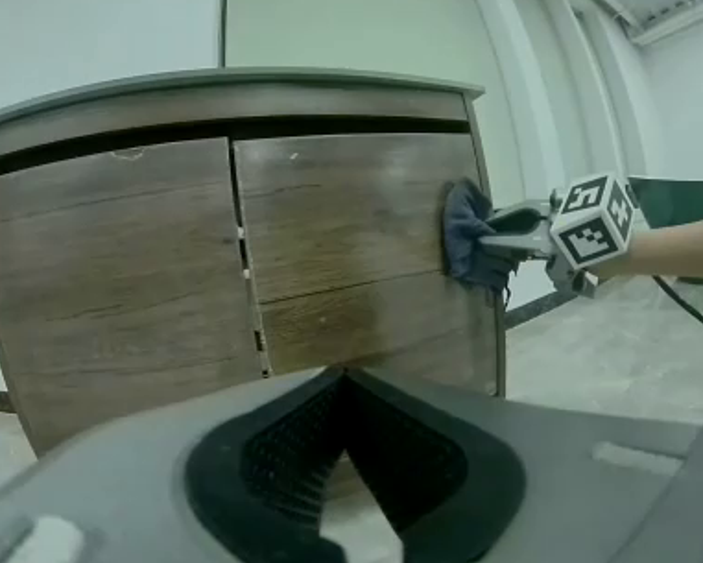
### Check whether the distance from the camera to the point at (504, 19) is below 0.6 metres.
No.

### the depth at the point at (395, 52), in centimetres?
102.8

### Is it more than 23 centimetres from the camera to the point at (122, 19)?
Yes.

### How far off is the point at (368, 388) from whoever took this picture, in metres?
0.098

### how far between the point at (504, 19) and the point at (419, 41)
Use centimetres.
62.3

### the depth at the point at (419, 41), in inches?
41.5

